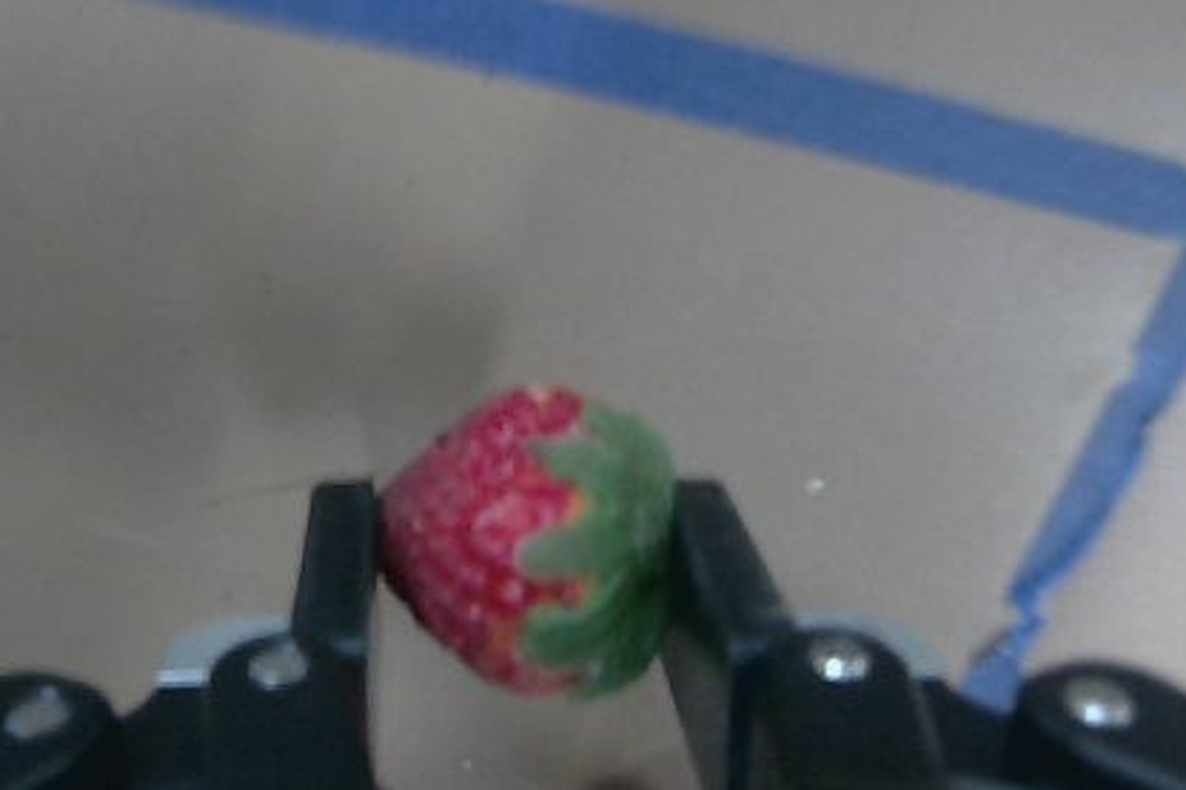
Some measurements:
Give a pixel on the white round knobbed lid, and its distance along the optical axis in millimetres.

No white round knobbed lid in view, so I can't say.

